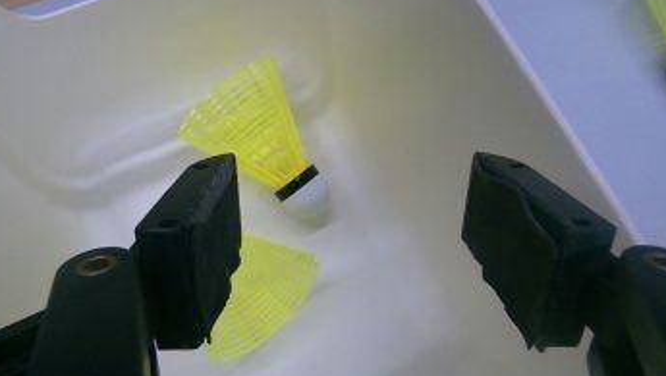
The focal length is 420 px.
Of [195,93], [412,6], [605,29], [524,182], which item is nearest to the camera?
[524,182]

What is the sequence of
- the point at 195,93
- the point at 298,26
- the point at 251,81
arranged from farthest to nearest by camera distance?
the point at 195,93 → the point at 298,26 → the point at 251,81

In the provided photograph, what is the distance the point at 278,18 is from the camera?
0.219m

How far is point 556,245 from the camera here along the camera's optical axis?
7.6cm

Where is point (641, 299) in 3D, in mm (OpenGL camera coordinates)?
(47, -17, -64)

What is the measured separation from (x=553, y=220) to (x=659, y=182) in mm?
249

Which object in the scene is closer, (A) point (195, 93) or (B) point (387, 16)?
(B) point (387, 16)

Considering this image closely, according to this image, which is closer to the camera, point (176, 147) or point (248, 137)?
point (248, 137)

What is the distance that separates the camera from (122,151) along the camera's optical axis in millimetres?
241

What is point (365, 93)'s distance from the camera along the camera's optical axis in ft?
0.707

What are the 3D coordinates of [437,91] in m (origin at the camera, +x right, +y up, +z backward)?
(0.038, 0.035, -0.153)

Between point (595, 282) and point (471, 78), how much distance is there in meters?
0.075

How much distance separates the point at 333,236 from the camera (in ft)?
0.778

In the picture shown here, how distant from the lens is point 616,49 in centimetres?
29.3

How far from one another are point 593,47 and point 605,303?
0.920 ft

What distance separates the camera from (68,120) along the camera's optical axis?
216 mm

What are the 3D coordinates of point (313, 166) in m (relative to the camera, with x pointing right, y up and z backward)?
(-0.011, 0.011, -0.226)

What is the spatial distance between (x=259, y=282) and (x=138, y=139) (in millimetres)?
112

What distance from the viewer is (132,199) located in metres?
0.236

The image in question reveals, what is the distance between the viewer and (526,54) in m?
0.288

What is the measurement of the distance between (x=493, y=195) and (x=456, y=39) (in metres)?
0.057

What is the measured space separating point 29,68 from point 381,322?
0.209 meters

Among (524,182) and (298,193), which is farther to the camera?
(298,193)
